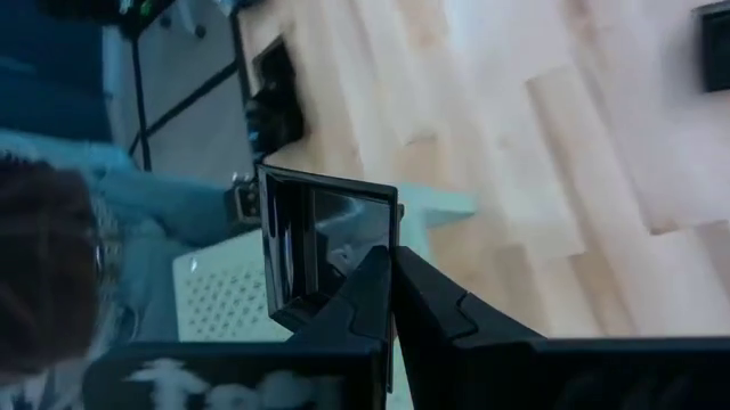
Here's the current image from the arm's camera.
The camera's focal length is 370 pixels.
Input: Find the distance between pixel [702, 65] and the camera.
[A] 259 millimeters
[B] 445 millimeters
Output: A
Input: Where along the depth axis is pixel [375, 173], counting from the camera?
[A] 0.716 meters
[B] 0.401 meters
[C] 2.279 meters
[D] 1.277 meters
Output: B
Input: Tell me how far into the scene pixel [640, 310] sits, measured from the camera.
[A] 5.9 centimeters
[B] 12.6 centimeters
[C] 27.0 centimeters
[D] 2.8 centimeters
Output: C
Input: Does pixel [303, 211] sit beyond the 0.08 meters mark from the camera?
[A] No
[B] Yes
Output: B
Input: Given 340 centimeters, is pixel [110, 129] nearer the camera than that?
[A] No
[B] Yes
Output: B
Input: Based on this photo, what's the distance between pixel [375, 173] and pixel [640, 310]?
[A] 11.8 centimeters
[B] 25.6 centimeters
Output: B
